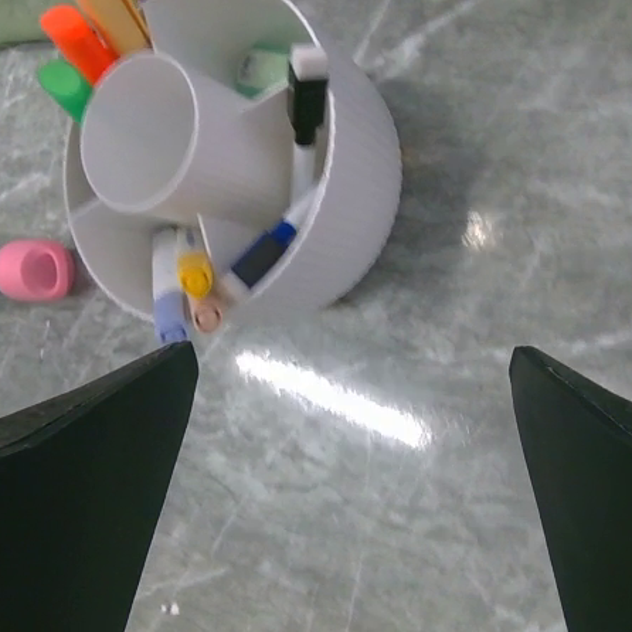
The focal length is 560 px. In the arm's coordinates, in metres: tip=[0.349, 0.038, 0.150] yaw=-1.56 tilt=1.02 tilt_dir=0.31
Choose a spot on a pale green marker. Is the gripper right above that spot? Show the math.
Pale green marker: at (61, 80)
Spot straight below the gripper: (481, 345)
Gap right in the image: about -0.135 m
Gap up in the image: about 0.107 m
Image right, in the arm's axes = (cos(yaw), sin(yaw)) = (cos(-1.56), sin(-1.56)) = (0.011, -1.000)
Image up, in the arm's axes = (-sin(yaw), cos(yaw)) = (1.000, 0.011)
Move = gap right * image right + gap up * image up = -0.135 * (0.011, -1.000) + 0.107 * (1.000, 0.011) = (0.106, 0.136) m
Target = tip + move = (0.349, 0.038) + (0.106, 0.136) = (0.455, 0.174) m
Length of the move = sqrt(0.106^2 + 0.136^2) = 0.172 m
Lined up (within 0.02 m)? 0.172 >= 0.02, so no
